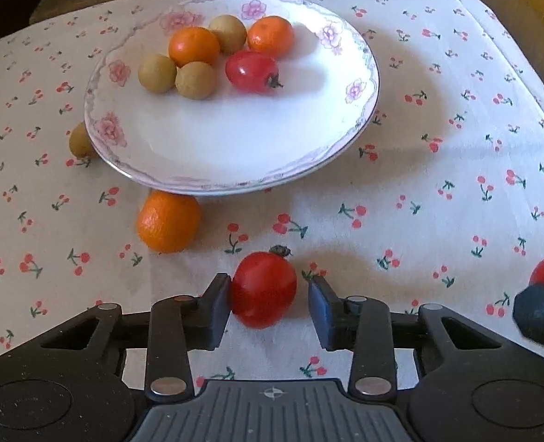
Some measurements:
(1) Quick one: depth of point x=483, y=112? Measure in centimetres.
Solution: 21.7 centimetres
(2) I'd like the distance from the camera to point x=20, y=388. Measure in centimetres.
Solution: 5.0 centimetres
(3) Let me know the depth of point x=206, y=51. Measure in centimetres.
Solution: 20.6 centimetres
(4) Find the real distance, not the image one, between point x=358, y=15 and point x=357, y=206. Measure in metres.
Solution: 0.191 metres
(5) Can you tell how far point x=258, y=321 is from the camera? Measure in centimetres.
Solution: 14.2 centimetres
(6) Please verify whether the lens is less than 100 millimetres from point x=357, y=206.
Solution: No
